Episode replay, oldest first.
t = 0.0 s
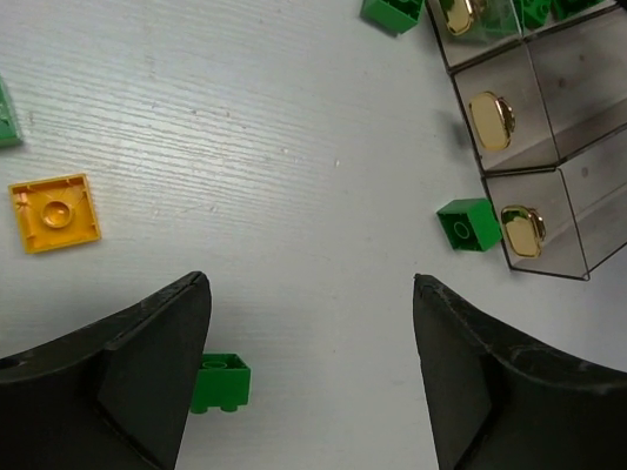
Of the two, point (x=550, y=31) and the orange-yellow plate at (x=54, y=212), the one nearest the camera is the orange-yellow plate at (x=54, y=212).
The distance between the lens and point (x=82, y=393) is 7.5 cm.
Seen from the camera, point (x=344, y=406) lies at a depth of 30.0 cm.
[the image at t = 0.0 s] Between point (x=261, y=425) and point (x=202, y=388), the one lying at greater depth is point (x=261, y=425).
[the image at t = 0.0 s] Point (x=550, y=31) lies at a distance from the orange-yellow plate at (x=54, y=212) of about 37.7 cm.
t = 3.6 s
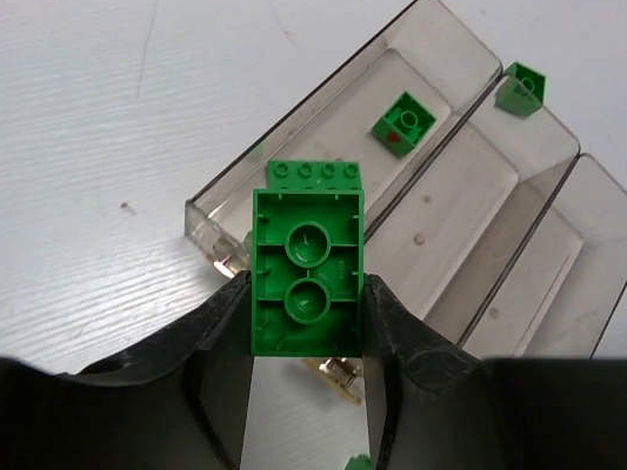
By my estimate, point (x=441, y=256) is 33.3 cm from the camera.
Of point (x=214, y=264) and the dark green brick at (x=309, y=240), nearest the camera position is the dark green brick at (x=309, y=240).
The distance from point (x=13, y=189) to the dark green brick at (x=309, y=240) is 21.4 cm.
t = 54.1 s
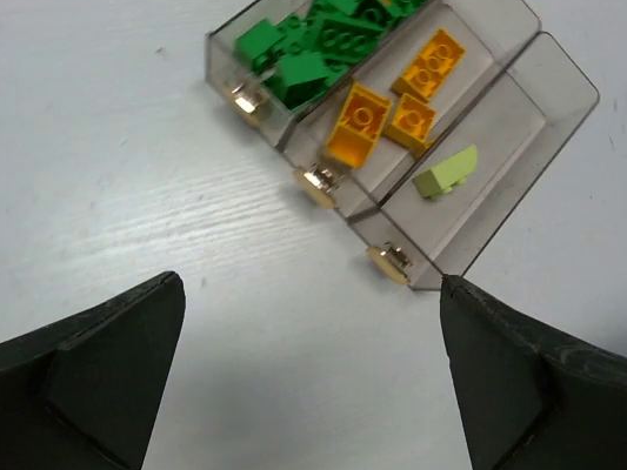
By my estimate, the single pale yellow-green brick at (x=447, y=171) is 36.3 cm from the camera.
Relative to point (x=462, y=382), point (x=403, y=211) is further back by 26.2 cm.
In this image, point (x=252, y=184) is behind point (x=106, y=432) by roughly 25.5 cm.
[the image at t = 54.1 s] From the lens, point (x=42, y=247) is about 31.4 cm away.
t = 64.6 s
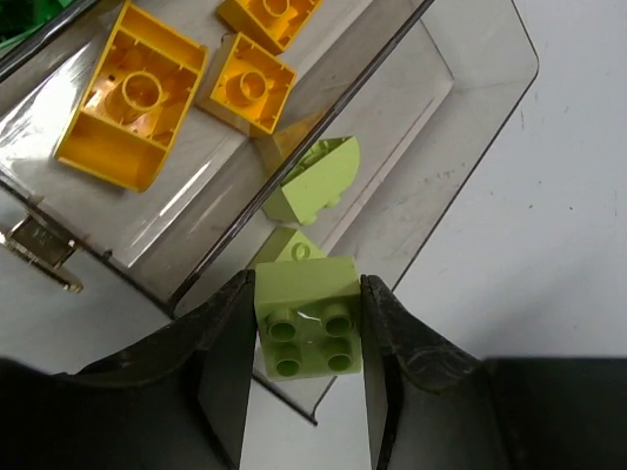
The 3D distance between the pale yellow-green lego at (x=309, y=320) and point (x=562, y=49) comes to 35.4 cm.
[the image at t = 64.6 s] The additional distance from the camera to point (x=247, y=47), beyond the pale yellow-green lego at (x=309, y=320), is 5.8 cm.
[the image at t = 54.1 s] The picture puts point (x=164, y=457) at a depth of 31.6 cm.
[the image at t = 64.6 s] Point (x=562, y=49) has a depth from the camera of 36.6 cm.
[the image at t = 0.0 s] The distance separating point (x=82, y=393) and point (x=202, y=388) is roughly 16.7 cm.
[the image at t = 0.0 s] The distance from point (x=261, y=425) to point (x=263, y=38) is 23.1 cm.
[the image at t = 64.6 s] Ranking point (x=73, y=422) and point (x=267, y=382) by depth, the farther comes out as point (x=267, y=382).
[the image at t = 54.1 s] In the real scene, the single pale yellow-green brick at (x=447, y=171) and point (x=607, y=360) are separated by 29.9 cm, point to point.
